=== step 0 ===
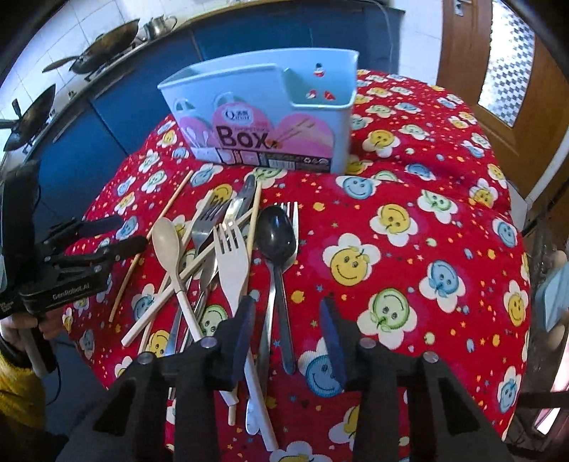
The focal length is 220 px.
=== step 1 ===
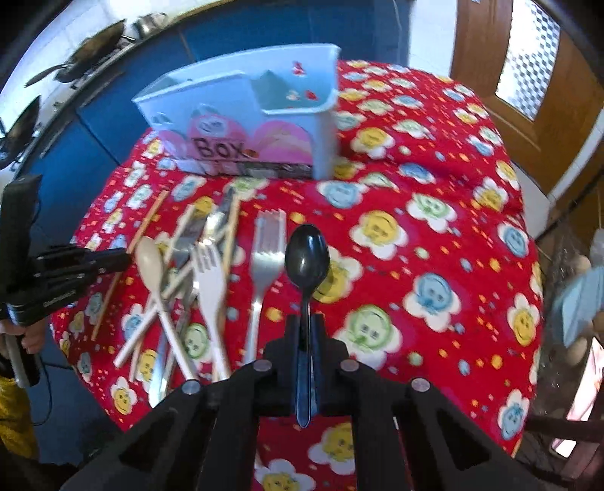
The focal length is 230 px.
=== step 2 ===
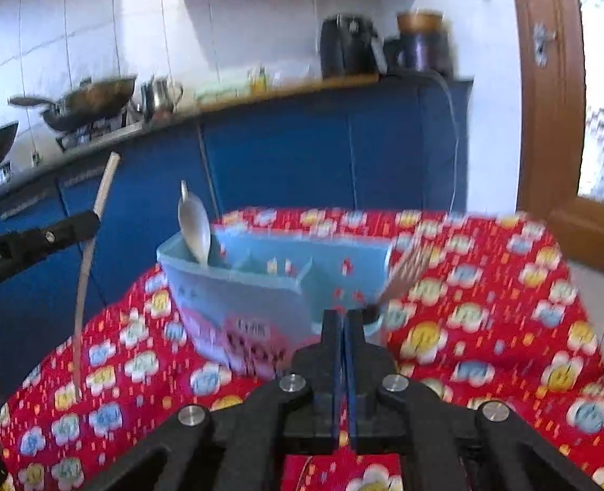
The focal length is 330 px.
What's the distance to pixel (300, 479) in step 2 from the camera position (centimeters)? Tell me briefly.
Maybe 18.0 centimeters.
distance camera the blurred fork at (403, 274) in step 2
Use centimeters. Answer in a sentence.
It's about 20.1 centimeters away.
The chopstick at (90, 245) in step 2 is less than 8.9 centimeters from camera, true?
No
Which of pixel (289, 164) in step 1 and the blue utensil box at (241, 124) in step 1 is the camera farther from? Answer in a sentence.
Pixel (289, 164) in step 1 is the more distant one.
